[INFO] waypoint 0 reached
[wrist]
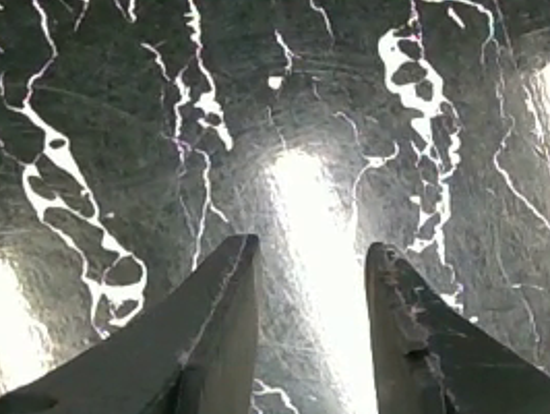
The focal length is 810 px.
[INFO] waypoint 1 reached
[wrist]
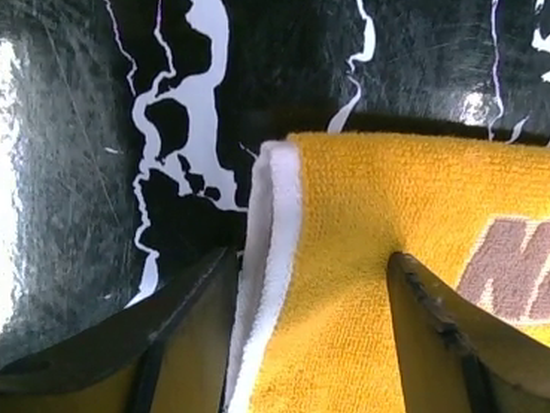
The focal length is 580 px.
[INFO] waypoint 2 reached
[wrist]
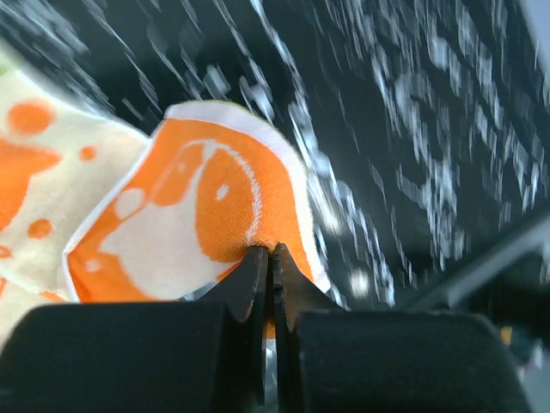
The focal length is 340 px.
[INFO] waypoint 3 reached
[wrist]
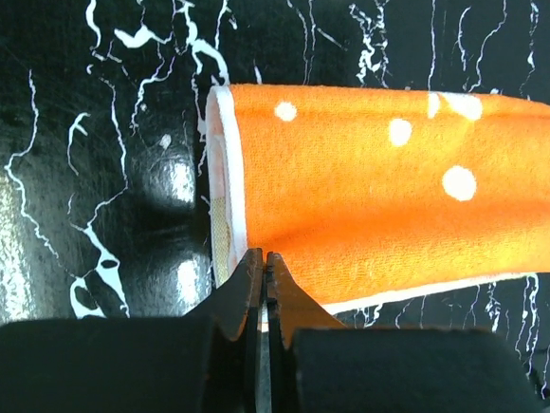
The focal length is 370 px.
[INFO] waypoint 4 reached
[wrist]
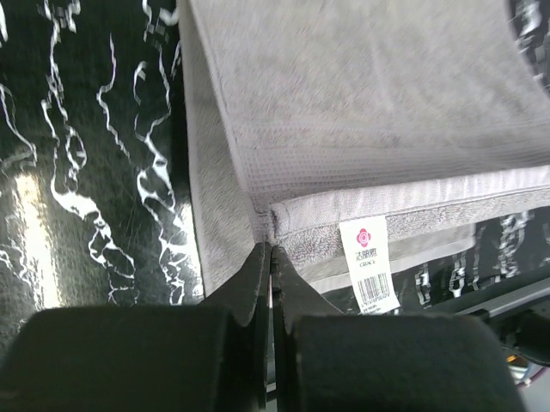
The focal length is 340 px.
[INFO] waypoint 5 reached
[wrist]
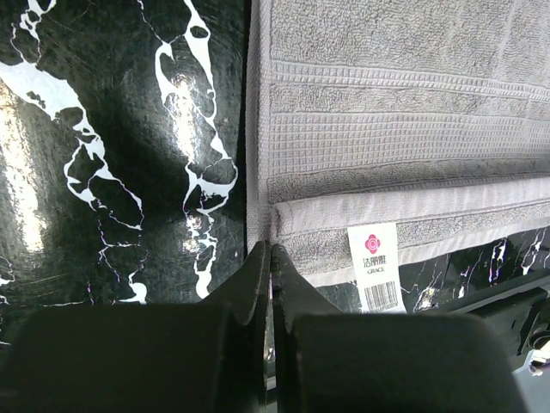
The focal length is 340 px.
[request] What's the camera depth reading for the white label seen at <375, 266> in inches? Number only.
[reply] 6.5
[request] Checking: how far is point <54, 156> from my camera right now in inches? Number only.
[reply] 5.2
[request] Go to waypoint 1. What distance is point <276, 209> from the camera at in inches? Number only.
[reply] 5.4
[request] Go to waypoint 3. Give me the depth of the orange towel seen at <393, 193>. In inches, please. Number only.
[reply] 8.2
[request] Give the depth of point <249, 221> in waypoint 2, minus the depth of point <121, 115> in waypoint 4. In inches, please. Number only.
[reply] -3.3
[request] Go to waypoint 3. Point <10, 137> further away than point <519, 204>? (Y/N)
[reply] N
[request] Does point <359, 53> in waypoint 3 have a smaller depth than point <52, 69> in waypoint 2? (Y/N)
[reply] Y
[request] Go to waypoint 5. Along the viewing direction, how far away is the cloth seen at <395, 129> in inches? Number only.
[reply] 7.5
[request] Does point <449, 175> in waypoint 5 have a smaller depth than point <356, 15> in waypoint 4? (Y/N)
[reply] Y
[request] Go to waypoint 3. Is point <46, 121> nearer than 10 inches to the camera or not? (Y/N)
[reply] Y
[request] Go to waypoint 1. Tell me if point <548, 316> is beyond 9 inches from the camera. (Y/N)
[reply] N
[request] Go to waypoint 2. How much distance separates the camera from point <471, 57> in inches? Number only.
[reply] 17.1
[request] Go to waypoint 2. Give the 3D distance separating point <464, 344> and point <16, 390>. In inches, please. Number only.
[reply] 1.6
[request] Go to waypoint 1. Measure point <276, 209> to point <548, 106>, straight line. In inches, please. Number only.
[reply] 3.2
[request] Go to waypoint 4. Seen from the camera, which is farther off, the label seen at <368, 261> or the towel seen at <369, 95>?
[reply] towel
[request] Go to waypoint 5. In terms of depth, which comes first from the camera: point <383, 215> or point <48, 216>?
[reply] point <48, 216>
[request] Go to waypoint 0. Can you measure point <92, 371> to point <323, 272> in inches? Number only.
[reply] 11.0
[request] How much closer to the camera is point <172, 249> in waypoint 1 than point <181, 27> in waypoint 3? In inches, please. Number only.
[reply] 1.0
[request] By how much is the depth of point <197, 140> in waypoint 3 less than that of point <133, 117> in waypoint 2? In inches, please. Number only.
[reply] 4.3
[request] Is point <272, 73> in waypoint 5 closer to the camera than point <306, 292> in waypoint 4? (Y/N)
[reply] N
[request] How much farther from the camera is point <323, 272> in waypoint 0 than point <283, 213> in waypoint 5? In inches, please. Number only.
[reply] 8.6
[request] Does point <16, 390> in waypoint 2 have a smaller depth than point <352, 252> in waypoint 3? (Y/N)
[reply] Y
